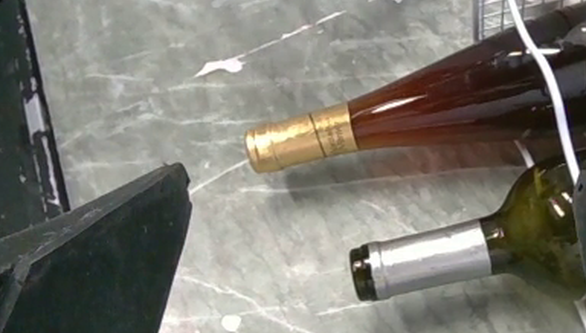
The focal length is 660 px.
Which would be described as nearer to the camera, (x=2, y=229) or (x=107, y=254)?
(x=107, y=254)

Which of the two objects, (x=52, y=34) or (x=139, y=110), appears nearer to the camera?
(x=139, y=110)

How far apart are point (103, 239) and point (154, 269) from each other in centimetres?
2.5

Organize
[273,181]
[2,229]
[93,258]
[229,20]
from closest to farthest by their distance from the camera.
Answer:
1. [93,258]
2. [273,181]
3. [2,229]
4. [229,20]

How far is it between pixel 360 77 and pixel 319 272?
0.13 metres

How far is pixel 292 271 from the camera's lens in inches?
15.76

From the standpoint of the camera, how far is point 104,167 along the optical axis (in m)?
0.46

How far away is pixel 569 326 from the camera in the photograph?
349 millimetres

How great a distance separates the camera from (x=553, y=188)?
1.040 ft

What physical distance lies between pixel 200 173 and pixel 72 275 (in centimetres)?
33.4

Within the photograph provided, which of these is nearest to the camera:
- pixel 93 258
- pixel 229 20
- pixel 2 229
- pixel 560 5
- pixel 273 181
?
pixel 93 258

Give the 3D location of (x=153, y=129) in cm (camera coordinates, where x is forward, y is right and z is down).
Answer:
(46.4, -9.1, -2.6)

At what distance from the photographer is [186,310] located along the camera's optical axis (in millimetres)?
406

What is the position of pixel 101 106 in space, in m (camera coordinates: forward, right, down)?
(0.482, -0.130, -0.043)

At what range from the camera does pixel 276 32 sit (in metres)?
0.48

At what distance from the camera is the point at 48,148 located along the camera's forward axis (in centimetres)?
47.7

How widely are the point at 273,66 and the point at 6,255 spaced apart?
37.2 centimetres

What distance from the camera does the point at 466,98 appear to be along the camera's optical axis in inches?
13.95

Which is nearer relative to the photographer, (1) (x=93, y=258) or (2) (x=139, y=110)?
(1) (x=93, y=258)

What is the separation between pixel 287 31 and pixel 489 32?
143mm

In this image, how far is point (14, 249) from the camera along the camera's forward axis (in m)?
0.10

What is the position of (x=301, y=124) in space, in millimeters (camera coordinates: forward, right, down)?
(382, 6, -24)

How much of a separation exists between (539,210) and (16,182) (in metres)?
0.34
